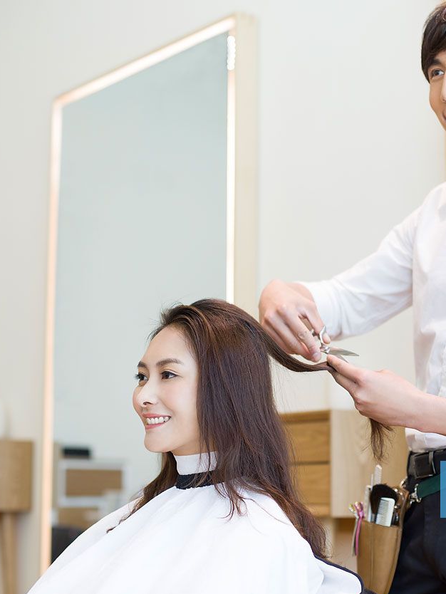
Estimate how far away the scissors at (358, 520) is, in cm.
184.5
